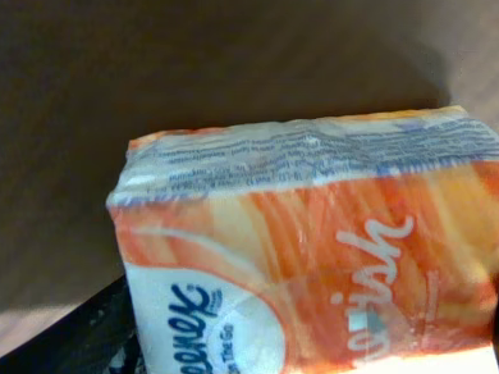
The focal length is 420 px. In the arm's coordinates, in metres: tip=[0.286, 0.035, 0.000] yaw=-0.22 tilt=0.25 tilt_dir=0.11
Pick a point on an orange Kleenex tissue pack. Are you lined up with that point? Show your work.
Orange Kleenex tissue pack: at (316, 236)
Where the gripper would land: (311, 295)
Error right in the image: about -0.003 m
Error up in the image: about 0.026 m
Image right, in the arm's axes = (cos(yaw), sin(yaw)) = (cos(-0.22), sin(-0.22)) = (0.976, -0.218)
Image up, in the arm's axes = (-sin(yaw), cos(yaw)) = (0.218, 0.976)
Move = error right * image right + error up * image up = -0.003 * (0.976, -0.218) + 0.026 * (0.218, 0.976) = (0.003, 0.026) m
New position = tip + move = (0.286, 0.035) + (0.003, 0.026) = (0.289, 0.061) m
Distance to move = sqrt(0.003^2 + 0.026^2) = 0.026 m
Lined up (within 0.02 m)? 0.026 >= 0.02, so no
